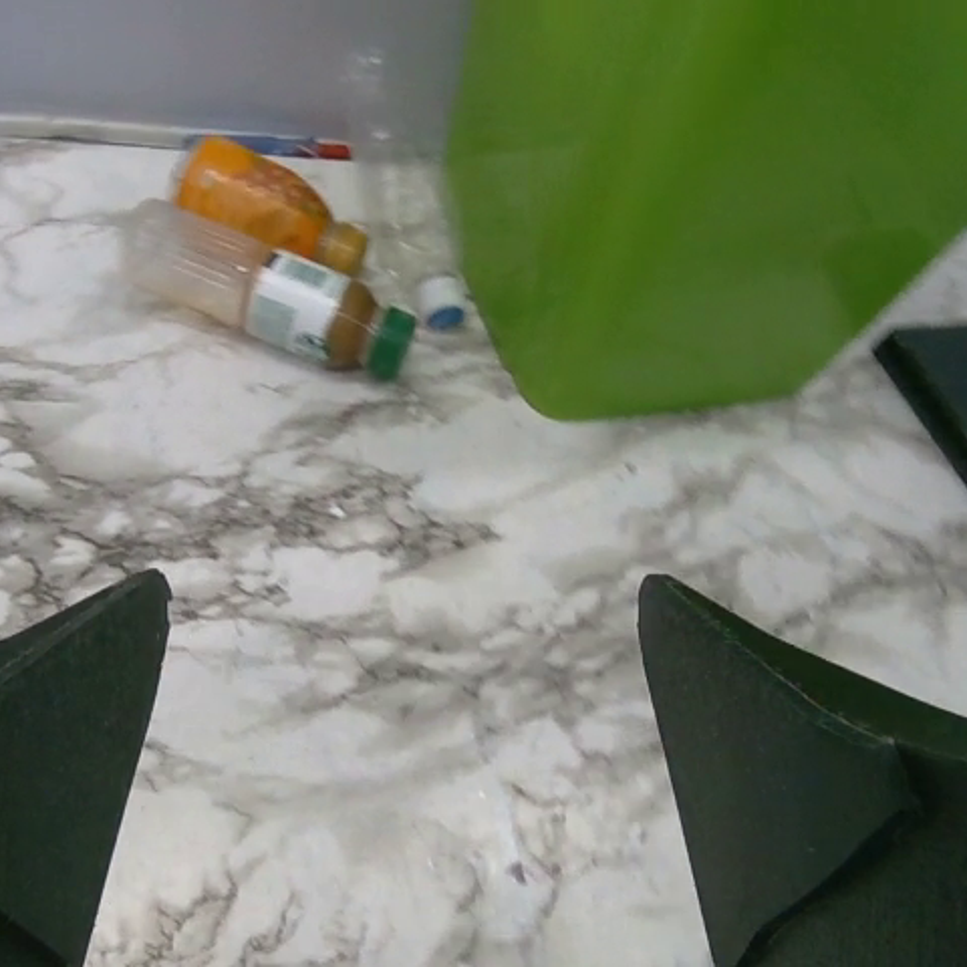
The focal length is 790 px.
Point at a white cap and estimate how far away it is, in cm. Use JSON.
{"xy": [442, 293], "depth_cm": 49.3}
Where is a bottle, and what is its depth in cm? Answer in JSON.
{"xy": [285, 301], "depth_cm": 43.7}
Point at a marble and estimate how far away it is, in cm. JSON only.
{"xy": [401, 766], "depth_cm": 35.9}
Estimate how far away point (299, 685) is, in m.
0.37
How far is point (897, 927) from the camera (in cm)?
7.0
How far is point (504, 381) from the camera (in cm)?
50.3
